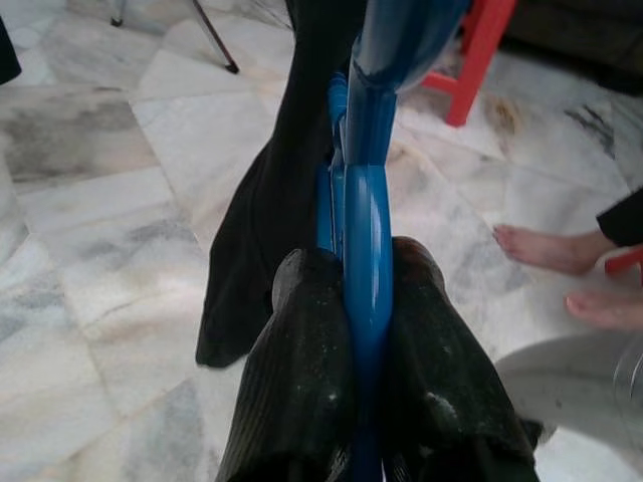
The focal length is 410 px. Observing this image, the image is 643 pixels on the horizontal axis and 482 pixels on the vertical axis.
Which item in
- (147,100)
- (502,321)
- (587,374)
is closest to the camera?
(587,374)

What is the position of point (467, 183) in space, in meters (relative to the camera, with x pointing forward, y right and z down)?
(1.091, 0.372, -0.152)

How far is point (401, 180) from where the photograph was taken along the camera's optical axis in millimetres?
1065

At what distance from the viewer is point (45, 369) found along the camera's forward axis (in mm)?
750

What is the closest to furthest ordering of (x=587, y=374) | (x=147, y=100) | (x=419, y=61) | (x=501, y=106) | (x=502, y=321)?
(x=419, y=61) < (x=587, y=374) < (x=502, y=321) < (x=147, y=100) < (x=501, y=106)

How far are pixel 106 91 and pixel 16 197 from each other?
1.171ft

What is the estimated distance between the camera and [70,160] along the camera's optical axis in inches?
37.80

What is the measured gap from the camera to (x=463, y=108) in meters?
1.125

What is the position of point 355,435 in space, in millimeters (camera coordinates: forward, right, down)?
(63, 4, 30)

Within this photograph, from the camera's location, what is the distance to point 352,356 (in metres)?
0.063

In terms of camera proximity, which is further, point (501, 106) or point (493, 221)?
point (501, 106)

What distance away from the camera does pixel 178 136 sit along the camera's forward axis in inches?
40.52

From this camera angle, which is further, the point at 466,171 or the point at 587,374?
the point at 466,171

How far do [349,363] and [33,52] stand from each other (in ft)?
4.673

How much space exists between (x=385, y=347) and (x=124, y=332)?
85.2 cm

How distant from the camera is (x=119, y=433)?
0.717 m

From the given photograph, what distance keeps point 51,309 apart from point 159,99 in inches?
23.13

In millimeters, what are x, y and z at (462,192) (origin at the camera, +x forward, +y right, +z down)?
(1075, 354, -126)

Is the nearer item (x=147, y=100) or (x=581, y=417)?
(x=581, y=417)

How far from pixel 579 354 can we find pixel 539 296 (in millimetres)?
655

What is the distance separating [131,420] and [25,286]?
35.3 cm

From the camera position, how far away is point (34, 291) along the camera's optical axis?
0.812 m

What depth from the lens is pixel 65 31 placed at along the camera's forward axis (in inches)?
45.81
